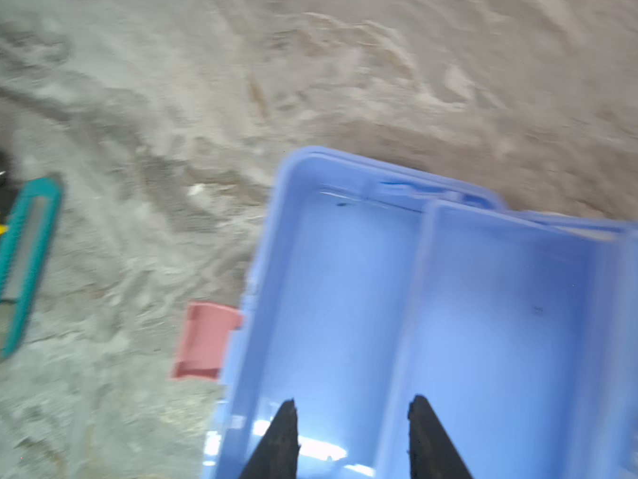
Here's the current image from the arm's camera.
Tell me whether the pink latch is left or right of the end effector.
left

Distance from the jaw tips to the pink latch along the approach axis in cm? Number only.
10.0

